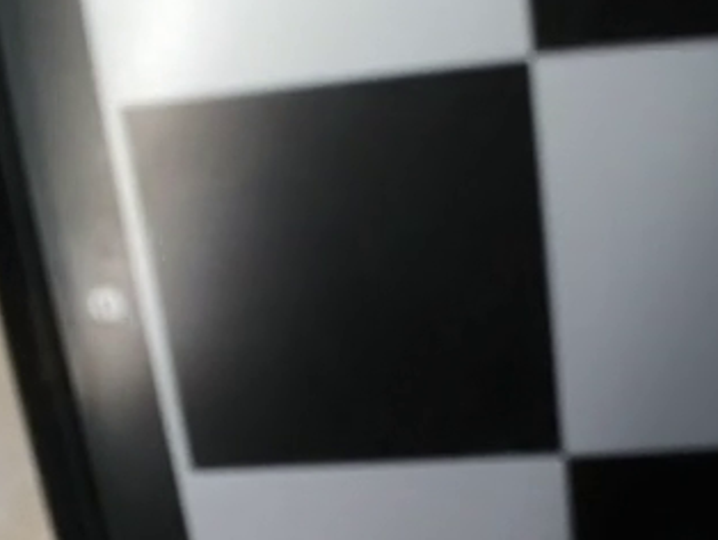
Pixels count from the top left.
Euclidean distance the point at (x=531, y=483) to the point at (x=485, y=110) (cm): 3.0
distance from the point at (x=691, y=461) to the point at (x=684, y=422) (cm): 0.3
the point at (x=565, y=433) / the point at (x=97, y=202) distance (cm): 4.1
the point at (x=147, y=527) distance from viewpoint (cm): 9.9
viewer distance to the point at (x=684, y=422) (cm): 8.8
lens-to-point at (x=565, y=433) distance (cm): 9.0
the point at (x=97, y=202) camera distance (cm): 9.0
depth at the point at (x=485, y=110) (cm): 8.3
